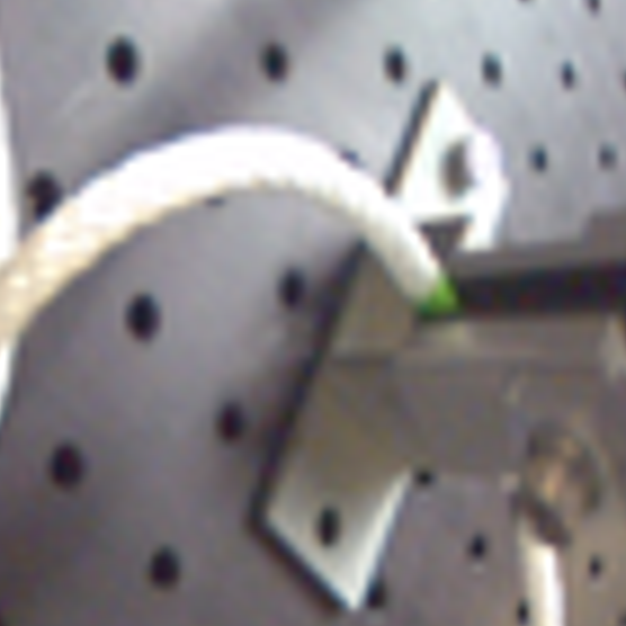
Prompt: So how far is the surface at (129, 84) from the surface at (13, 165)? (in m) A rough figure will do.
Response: ~0.03 meters

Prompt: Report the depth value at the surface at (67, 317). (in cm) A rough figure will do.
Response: ~16 centimeters

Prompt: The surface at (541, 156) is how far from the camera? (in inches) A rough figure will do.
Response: ~10 inches

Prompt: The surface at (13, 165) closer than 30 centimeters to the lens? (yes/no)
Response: yes

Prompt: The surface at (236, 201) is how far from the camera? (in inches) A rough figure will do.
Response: ~7 inches

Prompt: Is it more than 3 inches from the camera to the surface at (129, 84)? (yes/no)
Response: yes

